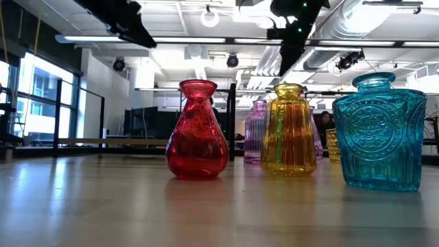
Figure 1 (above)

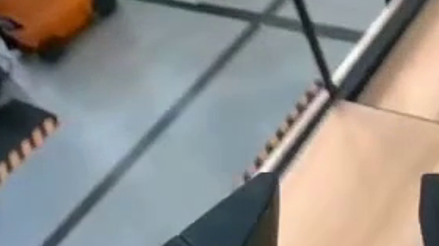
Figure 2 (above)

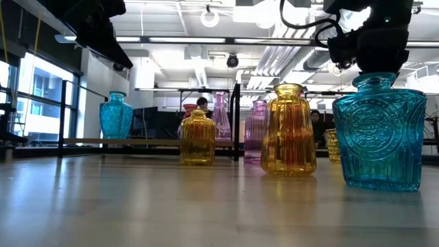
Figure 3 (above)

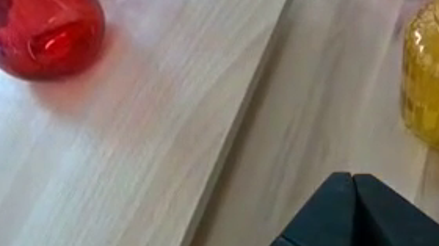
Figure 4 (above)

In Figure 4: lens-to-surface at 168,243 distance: 26 centimeters
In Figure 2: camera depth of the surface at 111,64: 254 centimeters
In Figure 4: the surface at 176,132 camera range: 29 centimeters
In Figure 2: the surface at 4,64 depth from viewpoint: 293 centimeters
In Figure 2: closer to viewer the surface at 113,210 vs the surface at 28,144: the surface at 113,210
